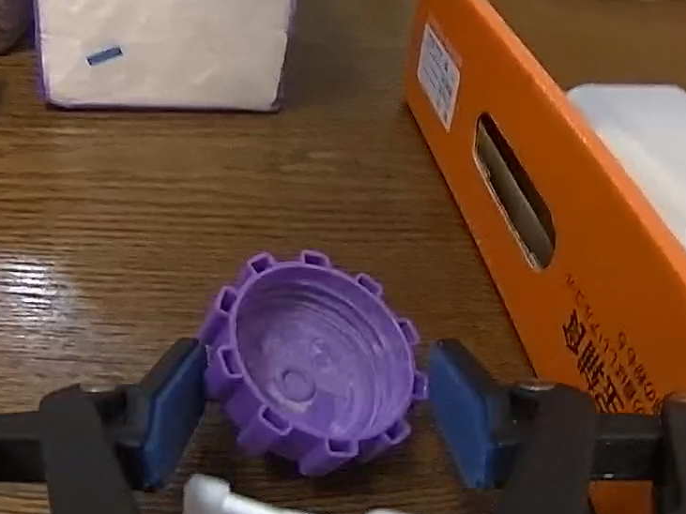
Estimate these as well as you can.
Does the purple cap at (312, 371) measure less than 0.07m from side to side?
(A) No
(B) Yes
(B) Yes
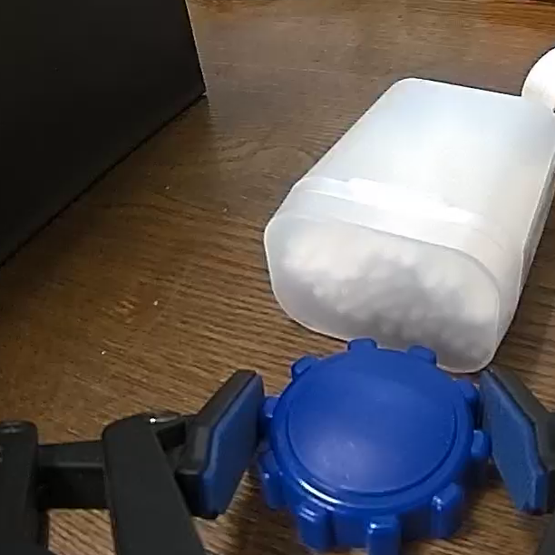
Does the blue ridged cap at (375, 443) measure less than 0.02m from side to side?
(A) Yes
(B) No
(B) No
